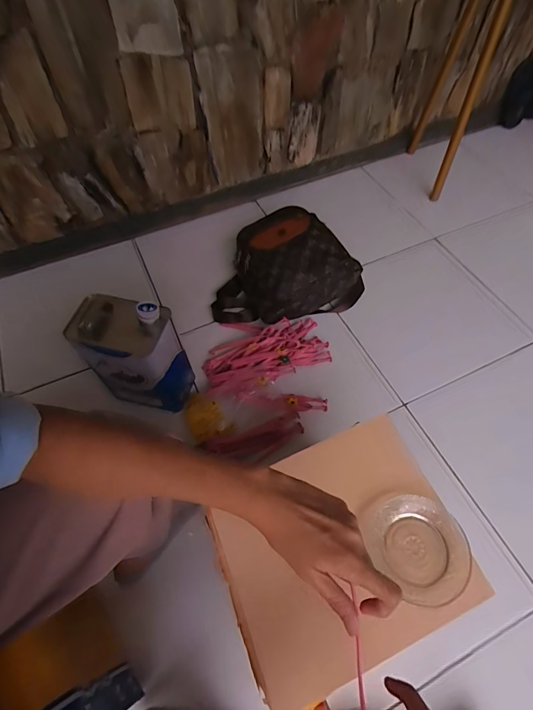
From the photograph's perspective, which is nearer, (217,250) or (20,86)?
(20,86)

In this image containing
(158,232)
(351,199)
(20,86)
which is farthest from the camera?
(351,199)

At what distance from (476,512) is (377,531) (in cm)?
35.4

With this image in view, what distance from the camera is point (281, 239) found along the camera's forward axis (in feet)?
2.767

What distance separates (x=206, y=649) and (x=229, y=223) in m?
1.021

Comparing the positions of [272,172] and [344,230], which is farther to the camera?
[344,230]

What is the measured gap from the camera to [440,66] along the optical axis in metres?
1.084

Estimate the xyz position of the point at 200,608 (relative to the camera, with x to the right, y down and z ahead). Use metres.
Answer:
(-0.109, 0.420, 0.615)

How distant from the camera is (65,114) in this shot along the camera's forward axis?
32.45 inches

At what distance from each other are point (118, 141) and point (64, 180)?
6.18 inches

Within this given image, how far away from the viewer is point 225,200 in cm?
110.4

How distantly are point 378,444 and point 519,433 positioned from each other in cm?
50.5

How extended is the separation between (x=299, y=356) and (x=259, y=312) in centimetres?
15.5

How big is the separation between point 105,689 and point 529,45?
6.007ft

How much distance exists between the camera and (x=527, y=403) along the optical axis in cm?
81.5

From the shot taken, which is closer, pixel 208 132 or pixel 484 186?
pixel 208 132

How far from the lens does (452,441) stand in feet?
2.660

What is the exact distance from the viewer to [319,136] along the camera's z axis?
1.084m

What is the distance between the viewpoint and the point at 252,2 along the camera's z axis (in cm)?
75.6

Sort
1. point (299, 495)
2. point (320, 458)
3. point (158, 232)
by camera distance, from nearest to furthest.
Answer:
1. point (299, 495)
2. point (320, 458)
3. point (158, 232)

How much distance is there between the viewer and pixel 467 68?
1.099 meters

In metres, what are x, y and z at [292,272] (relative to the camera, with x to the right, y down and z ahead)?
(0.056, -0.181, 0.817)

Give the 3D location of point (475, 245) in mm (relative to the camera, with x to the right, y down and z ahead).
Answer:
(613, -322, 1091)
